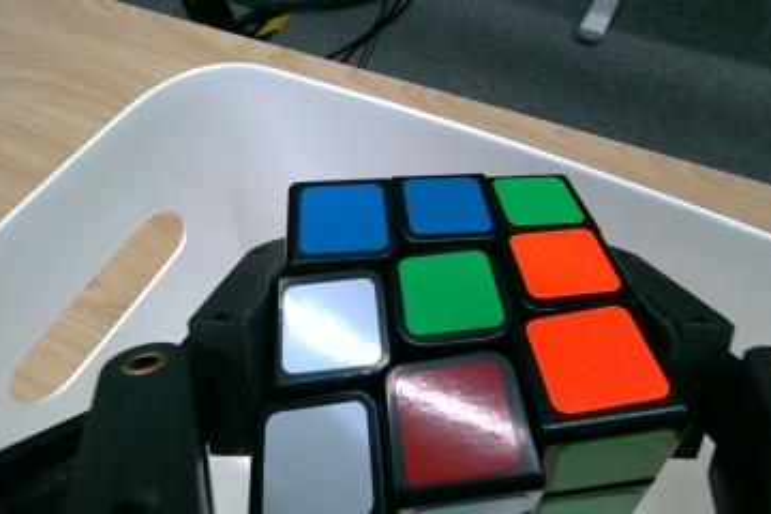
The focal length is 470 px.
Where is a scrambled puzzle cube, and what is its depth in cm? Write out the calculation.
Position in the image: (450, 311)
Endpoints: (273, 344), (656, 344)
Size in pixels = 656 − 273 = 383 px
True size ≈ 6.0 cm
Distance = focal length × true size / size in pixels = 470 × 6.0 / 383 = 7.4 cm
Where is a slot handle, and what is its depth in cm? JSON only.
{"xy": [97, 307], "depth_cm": 28.7}
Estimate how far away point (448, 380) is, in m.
0.070
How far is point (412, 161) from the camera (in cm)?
16.2
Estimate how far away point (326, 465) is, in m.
0.063
